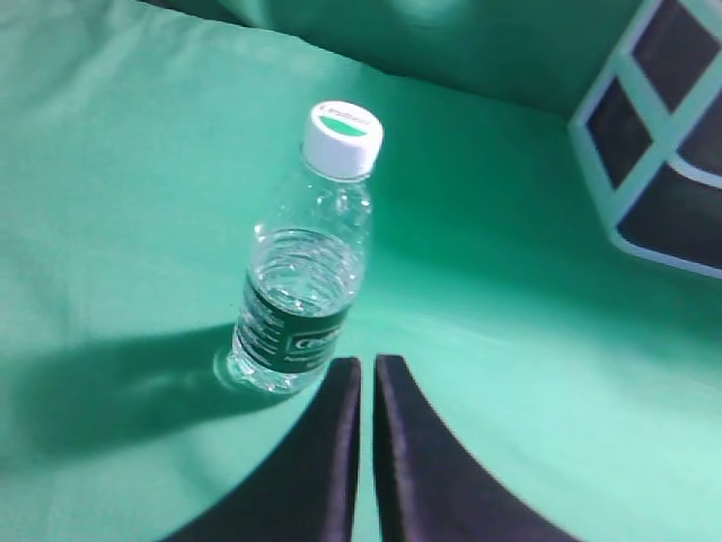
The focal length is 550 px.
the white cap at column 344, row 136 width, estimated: 31 millimeters
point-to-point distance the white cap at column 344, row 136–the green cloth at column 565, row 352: 276 millimeters
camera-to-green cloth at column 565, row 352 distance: 413 millimeters
